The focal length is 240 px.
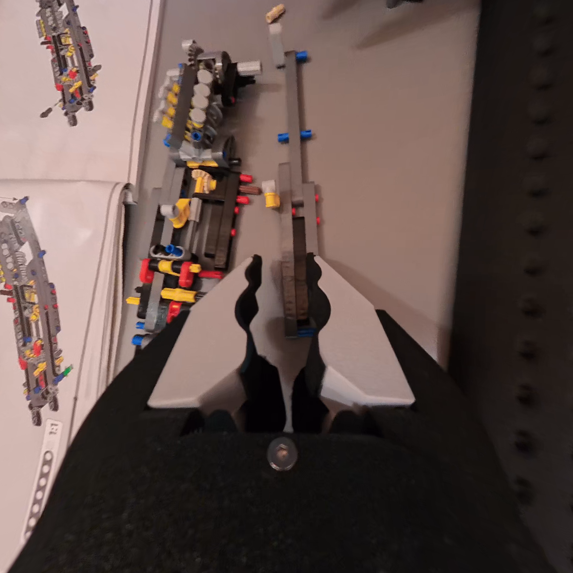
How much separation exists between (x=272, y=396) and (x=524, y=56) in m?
0.253

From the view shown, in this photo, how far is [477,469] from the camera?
5.1 cm

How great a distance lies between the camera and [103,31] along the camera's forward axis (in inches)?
8.00

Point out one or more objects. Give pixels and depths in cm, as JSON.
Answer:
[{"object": "long grey beam assembly", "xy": [295, 192], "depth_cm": 16.0}, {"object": "grey table", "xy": [387, 155], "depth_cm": 16.3}]

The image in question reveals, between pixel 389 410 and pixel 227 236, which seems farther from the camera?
pixel 227 236

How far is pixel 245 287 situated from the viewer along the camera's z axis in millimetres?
106

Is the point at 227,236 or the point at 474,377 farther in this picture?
the point at 227,236

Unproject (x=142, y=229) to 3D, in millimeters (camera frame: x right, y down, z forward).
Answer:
(-107, -43, 179)

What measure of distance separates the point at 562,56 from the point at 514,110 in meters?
0.040

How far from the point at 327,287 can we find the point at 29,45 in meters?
0.340

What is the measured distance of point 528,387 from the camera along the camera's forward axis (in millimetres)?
118

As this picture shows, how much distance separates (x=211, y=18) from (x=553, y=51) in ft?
0.776

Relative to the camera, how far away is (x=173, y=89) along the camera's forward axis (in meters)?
0.151

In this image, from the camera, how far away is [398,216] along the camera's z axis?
0.157m

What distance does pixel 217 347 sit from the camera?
0.259 feet

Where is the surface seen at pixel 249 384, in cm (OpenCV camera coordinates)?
(-1.1, 3.0, 7.4)

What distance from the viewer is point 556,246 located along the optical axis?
0.125 metres

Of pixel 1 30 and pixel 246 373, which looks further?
pixel 1 30
